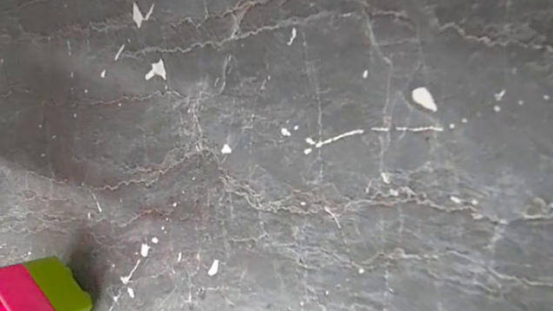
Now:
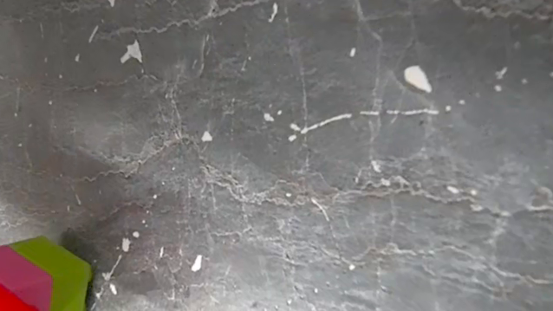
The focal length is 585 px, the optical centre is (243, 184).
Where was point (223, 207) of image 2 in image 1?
[240, 215]
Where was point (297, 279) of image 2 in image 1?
[310, 282]
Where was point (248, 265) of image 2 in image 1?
[263, 269]
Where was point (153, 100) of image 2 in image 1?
[176, 115]
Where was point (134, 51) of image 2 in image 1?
[159, 69]
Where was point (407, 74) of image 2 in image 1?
[415, 95]
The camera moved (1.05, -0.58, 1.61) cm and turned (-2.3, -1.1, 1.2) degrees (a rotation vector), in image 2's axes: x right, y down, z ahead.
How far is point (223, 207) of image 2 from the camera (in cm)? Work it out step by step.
Same point in image 1: (240, 215)
Lens distortion: small
Corrected for the turn = (240, 215) rotated by (2.3, 1.1, -1.2) degrees = (252, 191)
Shift in x = 252 - 223 = 29 px
Pixels from centre = 252 - 243 = 9 px
Depth = (focal length × move right - pixels from centre × move ahead) / shift = (585 × 1.05 - 9 × 1.61) / 29 = (614.25 - 14.49) / 29 = 599.76 / 29 = 20.7 cm
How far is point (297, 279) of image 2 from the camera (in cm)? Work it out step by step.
Same point in image 1: (310, 282)
Lens distortion: small, but non-square pixels can throw off triangulation
Depth ≈ 20.0 cm
